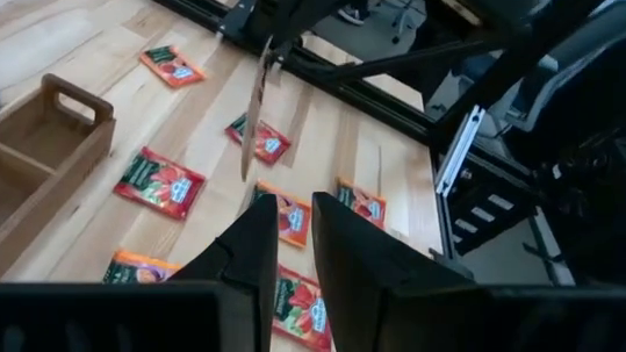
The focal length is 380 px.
> What's the spacing between the jaw tips and the red sachet at pixel (163, 185)? (Unit: centimetres)
29.9 cm
